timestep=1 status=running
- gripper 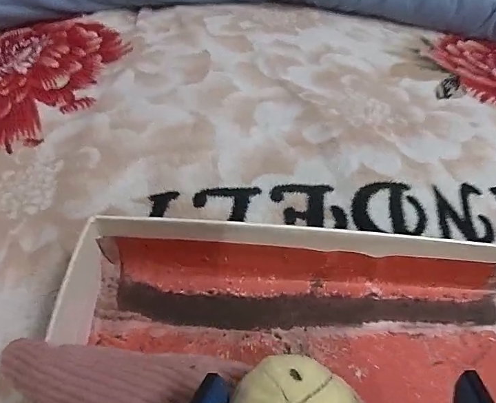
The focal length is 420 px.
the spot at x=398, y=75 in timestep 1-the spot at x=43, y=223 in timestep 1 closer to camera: spot at x=43, y=223 in timestep 1
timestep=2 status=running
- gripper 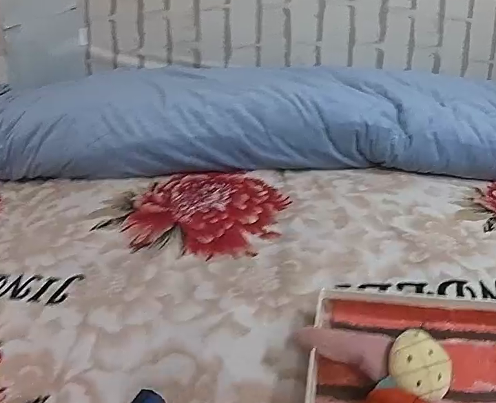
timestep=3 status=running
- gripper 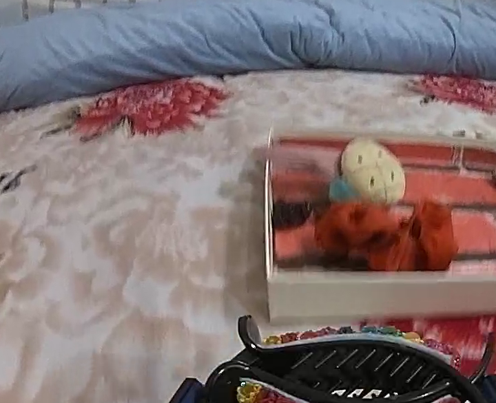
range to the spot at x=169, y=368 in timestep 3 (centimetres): 22.3
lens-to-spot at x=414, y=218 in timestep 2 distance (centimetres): 59.3
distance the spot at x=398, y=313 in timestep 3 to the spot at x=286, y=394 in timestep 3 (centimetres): 17.1
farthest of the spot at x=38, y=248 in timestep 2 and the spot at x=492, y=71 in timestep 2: spot at x=492, y=71 in timestep 2
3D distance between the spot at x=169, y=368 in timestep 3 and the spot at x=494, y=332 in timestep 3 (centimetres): 20.2
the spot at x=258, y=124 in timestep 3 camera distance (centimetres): 54.1
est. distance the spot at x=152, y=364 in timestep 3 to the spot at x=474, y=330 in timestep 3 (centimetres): 19.9
